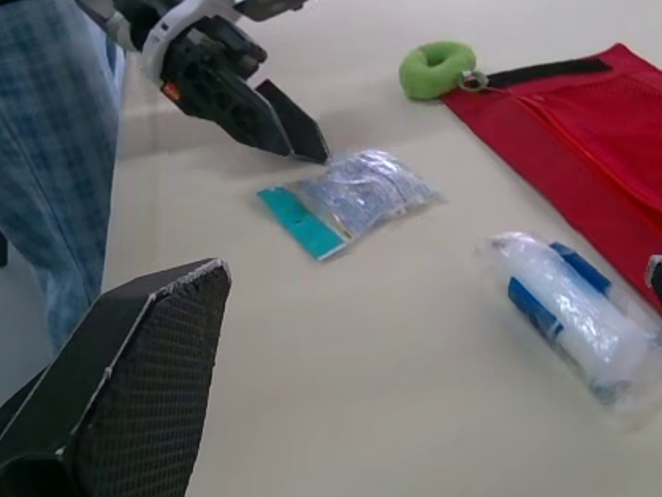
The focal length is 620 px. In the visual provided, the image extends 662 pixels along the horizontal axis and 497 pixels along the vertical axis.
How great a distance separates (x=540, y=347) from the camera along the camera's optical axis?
288 mm

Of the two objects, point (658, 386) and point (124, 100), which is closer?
point (658, 386)

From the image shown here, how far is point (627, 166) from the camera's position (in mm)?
380

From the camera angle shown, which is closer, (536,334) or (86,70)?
(536,334)

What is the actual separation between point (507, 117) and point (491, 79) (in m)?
0.070

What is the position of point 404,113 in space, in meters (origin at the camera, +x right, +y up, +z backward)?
(0.057, 0.104, -0.473)

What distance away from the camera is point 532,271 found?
29.0cm

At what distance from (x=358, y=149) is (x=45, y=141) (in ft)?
1.619

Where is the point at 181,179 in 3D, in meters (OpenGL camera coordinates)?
(-0.099, 0.046, -0.419)

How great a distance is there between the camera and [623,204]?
35.4cm

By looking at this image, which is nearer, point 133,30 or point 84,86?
point 133,30

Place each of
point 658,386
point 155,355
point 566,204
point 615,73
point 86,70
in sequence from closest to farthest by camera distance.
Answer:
point 155,355
point 658,386
point 566,204
point 615,73
point 86,70

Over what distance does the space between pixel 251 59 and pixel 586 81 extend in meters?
0.270

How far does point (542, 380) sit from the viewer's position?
27.3 cm

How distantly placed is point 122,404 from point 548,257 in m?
0.259

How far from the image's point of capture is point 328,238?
0.360 meters

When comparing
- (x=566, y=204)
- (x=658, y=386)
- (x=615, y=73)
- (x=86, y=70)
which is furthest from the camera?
(x=86, y=70)

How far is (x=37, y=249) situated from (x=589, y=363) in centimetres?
80.0

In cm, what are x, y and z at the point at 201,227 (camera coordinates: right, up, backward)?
(-7.7, 1.3, -37.8)

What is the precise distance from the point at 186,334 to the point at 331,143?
0.370m

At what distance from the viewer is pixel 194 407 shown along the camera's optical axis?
0.087 metres

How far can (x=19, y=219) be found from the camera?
83.8cm

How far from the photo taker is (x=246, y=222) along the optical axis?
379 millimetres
